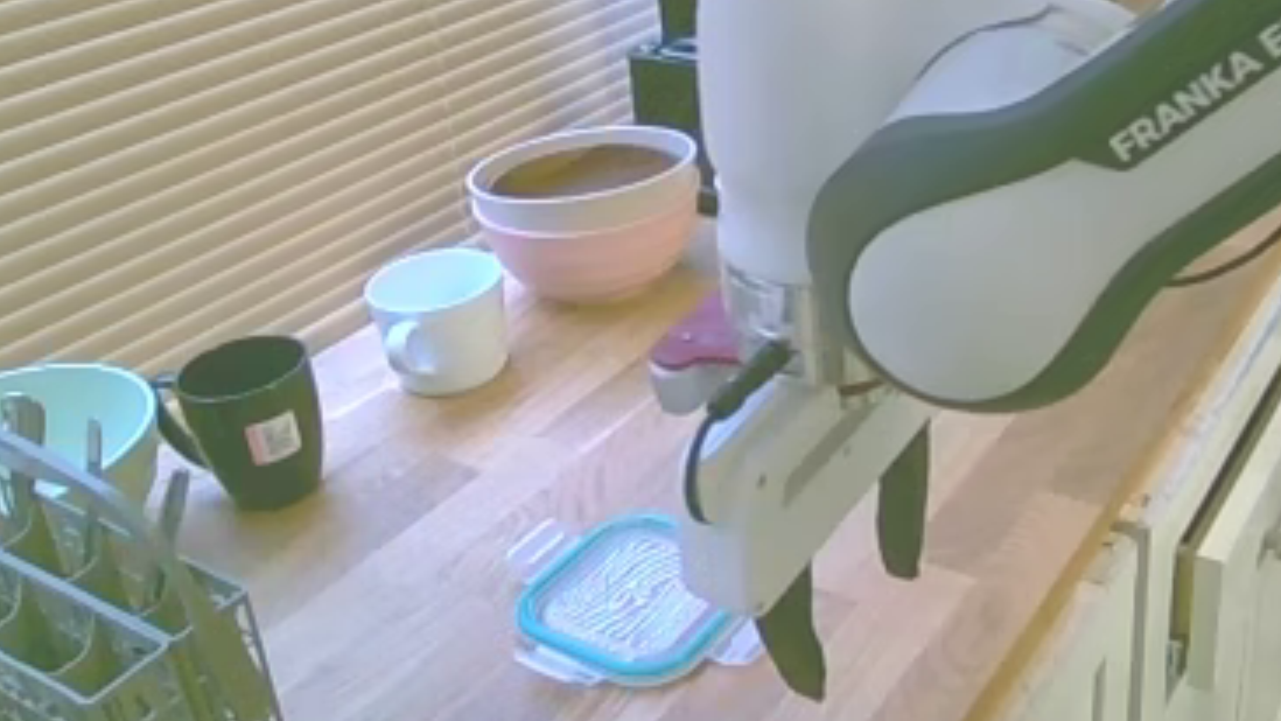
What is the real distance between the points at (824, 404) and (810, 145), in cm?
11.3
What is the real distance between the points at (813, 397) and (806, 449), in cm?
2.2
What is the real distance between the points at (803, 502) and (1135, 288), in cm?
20.7
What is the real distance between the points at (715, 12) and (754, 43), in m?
0.023
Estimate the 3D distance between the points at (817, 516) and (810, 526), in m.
0.006
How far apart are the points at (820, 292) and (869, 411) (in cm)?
8.7
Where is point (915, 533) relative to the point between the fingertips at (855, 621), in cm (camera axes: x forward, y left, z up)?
1.1, -3.0, 4.0
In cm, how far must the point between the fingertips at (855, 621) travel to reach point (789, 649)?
5.8
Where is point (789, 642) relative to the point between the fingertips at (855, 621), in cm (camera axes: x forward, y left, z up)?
-5.4, 3.1, 0.4
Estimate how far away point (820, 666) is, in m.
0.621
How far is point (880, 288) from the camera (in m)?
0.410
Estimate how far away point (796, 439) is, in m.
0.536
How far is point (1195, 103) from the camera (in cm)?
36.6
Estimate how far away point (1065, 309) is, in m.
0.398
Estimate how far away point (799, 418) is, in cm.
53.7
